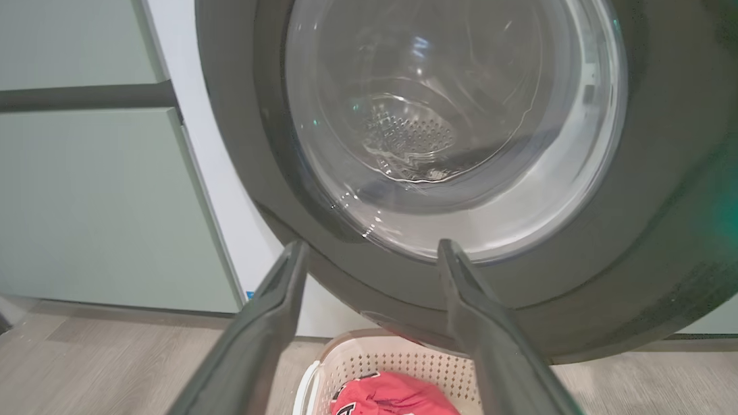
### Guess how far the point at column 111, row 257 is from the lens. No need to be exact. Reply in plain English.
Roughly 579 mm from the viewpoint.

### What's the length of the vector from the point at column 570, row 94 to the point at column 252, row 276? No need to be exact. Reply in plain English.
The distance is about 523 mm.

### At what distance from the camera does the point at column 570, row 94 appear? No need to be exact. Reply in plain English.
It's about 357 mm away.

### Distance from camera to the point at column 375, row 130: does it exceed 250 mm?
yes

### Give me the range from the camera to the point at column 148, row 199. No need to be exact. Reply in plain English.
Its depth is about 493 mm.

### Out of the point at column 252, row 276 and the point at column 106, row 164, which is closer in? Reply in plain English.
Should be the point at column 106, row 164.

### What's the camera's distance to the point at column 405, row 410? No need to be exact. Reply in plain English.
Looks like 491 mm.

